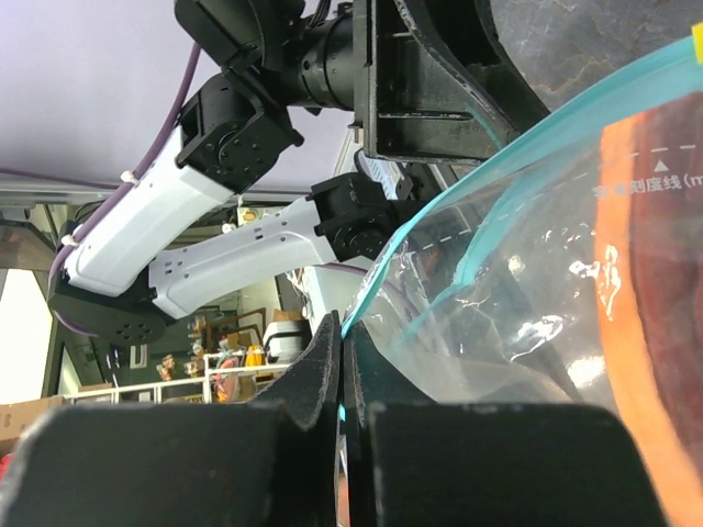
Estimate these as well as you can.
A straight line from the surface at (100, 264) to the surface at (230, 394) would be 3346 millimetres long.
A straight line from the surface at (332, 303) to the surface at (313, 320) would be 118 millimetres long.
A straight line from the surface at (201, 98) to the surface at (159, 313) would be 232 millimetres long.
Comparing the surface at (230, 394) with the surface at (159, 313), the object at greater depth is the surface at (230, 394).
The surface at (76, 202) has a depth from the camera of 699 millimetres.
